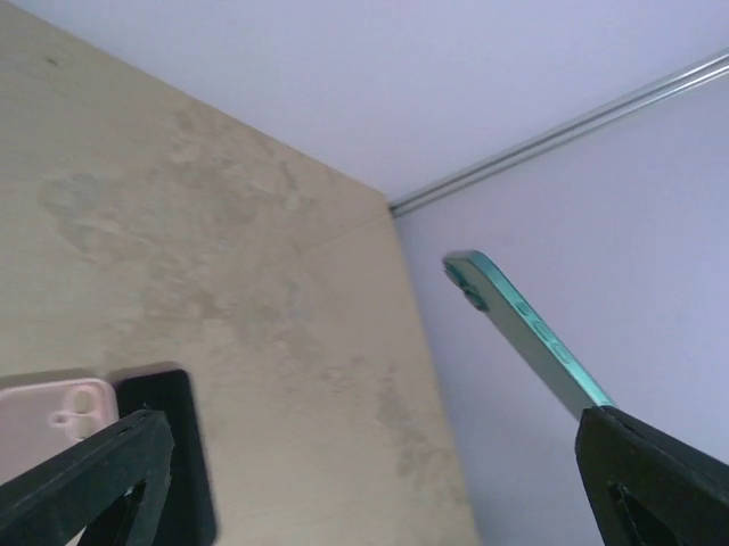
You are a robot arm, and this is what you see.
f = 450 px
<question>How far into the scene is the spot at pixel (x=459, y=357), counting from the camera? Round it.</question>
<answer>35 in</answer>
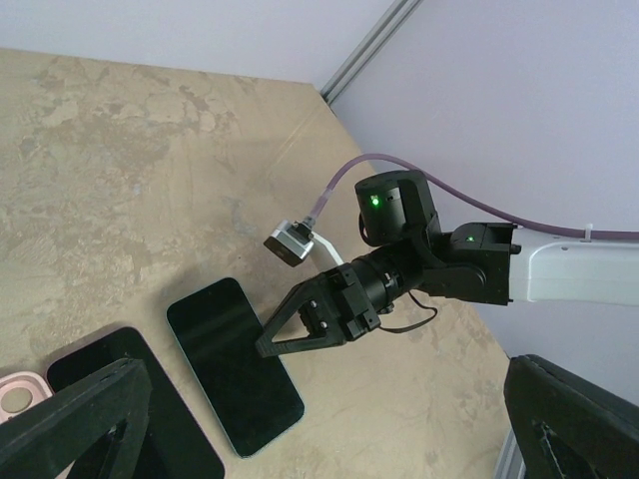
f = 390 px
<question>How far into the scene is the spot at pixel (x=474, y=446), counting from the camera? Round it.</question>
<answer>20 in</answer>
